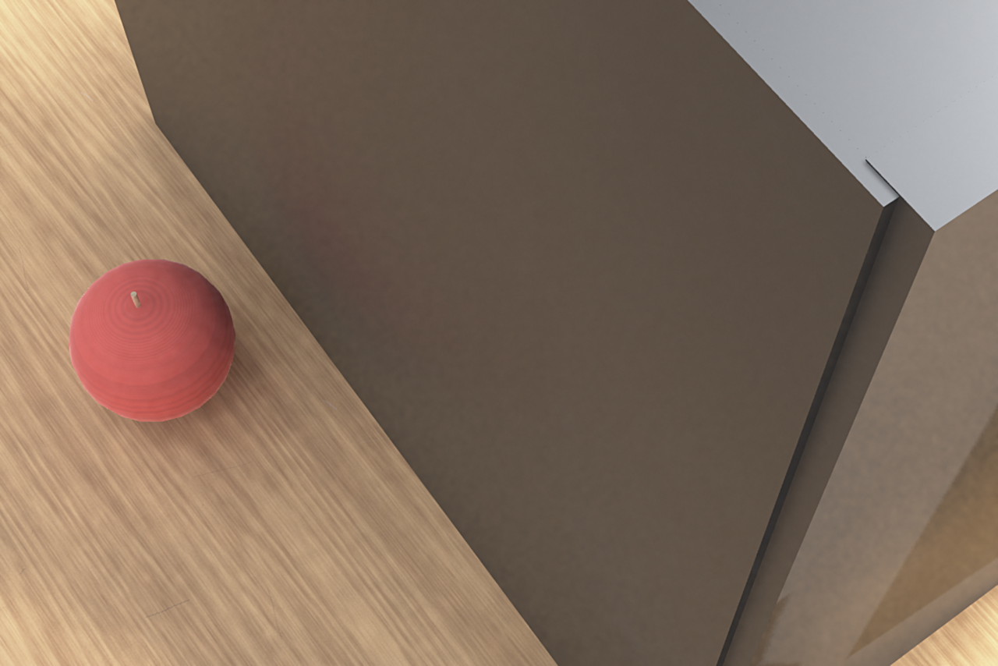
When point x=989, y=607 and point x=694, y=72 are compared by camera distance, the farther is point x=989, y=607.
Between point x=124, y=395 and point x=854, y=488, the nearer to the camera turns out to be point x=854, y=488.
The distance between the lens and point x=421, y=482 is 78.5 cm.
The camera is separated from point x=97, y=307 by 75.5 cm.
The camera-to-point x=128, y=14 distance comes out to 77.4 cm.
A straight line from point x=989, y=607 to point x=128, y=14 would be 46.0 cm long.
